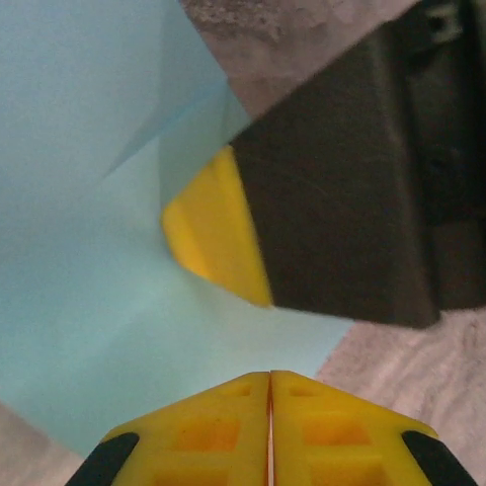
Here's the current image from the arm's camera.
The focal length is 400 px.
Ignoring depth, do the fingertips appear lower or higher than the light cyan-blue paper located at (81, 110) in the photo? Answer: lower
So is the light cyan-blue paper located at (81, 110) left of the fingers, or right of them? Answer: left
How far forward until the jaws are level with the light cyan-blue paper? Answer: roughly 3.5 centimeters
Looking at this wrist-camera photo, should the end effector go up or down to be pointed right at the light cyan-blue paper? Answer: up
